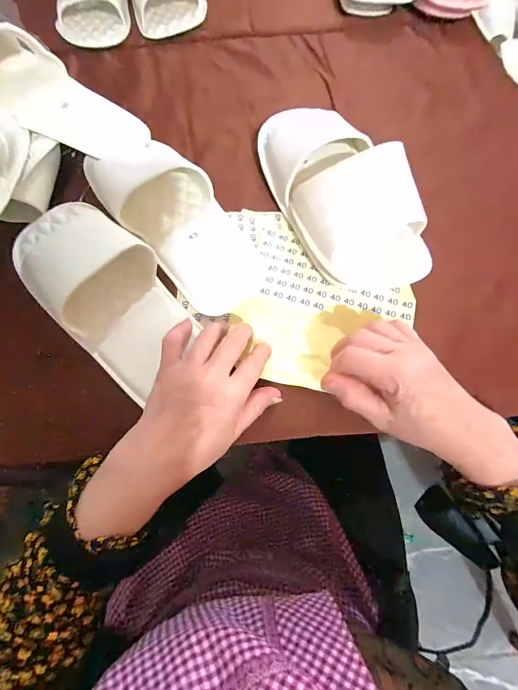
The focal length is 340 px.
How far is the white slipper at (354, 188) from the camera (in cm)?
35.0
